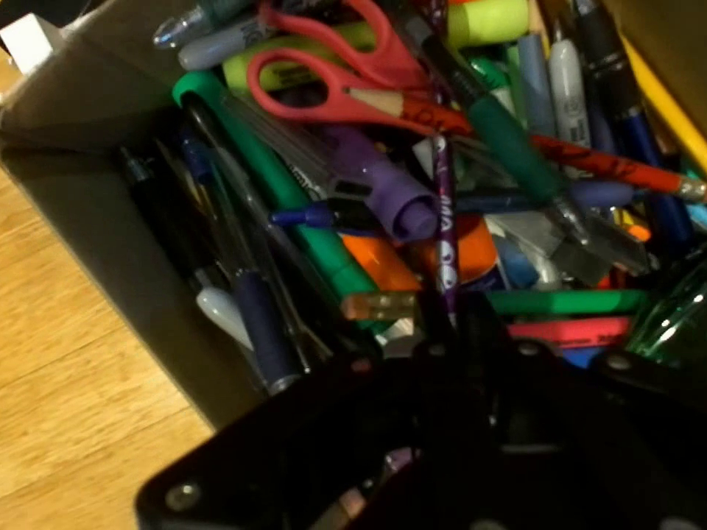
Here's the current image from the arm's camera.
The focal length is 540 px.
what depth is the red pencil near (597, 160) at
19.3 centimetres
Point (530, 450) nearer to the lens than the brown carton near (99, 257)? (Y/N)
Y
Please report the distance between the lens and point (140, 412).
74.4 centimetres
